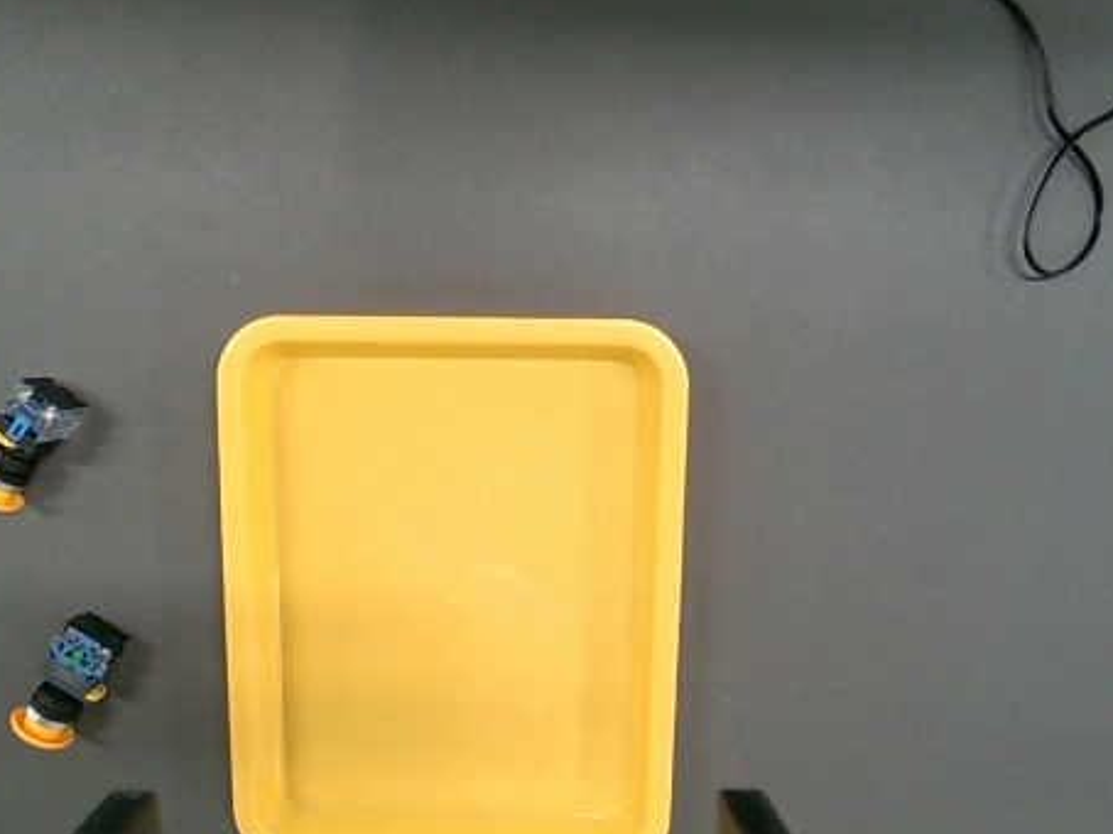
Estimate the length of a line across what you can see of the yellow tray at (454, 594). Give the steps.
Actual size ≈ 26.8 cm
Edges: (224, 597), (680, 597)
Size in the image = 680 - 224 = 456 px
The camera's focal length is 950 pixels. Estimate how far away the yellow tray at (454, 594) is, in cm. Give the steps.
Distance = focal length · actual size / size in the image = 950 · 26.8 / 456 = 55.8 cm
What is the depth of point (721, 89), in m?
0.534
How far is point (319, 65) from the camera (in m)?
0.542
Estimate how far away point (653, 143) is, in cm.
54.1
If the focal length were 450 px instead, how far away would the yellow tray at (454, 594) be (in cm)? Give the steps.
Distance = focal length · actual size / size in the image = 450 · 26.8 / 456 = 26.4 cm
